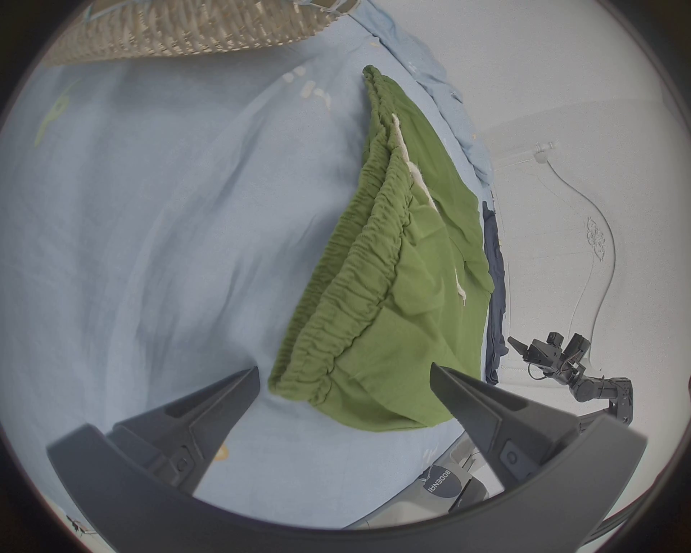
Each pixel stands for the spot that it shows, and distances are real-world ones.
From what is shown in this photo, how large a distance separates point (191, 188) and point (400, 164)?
12.2 centimetres

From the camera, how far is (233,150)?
0.267ft

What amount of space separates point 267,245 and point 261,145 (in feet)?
0.206

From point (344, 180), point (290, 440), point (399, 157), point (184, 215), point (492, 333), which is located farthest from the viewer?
point (492, 333)

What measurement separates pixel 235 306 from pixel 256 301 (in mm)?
10

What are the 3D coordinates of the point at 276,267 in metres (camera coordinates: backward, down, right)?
(-0.097, -0.005, -0.037)

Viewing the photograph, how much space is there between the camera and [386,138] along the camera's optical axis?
120 millimetres

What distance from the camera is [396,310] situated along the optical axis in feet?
0.336

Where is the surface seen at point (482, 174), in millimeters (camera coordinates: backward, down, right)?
(-639, -450, 604)

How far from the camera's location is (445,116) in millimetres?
448

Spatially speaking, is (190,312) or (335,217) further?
(335,217)

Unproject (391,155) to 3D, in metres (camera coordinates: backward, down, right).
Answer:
(-0.116, -0.087, 0.033)

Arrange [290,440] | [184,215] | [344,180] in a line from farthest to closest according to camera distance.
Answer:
1. [344,180]
2. [290,440]
3. [184,215]

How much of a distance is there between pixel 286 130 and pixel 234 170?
0.164 ft

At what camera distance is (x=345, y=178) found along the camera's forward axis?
0.135 metres

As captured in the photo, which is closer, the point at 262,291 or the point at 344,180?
the point at 262,291

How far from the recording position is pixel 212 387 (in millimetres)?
57

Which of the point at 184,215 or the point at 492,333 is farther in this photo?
the point at 492,333

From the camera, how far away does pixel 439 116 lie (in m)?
0.425

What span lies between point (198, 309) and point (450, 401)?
12.4 cm

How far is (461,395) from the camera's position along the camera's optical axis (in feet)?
0.210

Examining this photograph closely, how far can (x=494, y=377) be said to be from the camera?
0.437 metres

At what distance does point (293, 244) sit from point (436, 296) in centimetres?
9.7
